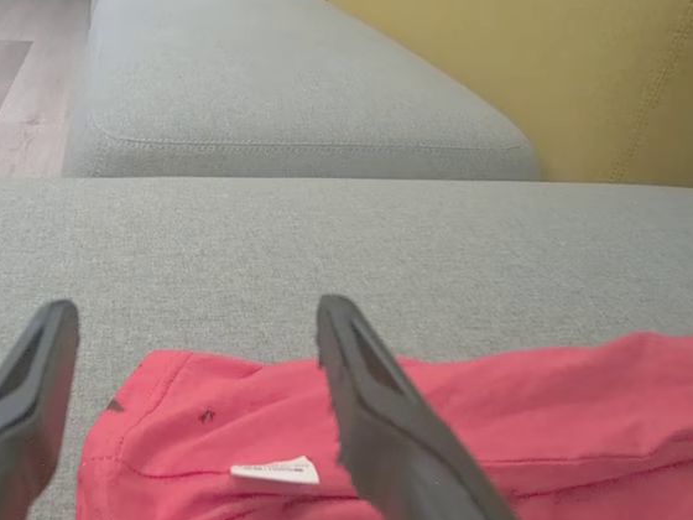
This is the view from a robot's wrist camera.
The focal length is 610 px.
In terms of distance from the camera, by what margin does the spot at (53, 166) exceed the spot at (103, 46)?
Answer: 14.3 inches
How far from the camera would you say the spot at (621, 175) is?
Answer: 30.8 inches
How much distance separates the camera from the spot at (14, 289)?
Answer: 11.6 inches
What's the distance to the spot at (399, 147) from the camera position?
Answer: 28.1 inches
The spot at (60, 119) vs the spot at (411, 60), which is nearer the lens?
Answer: the spot at (411, 60)
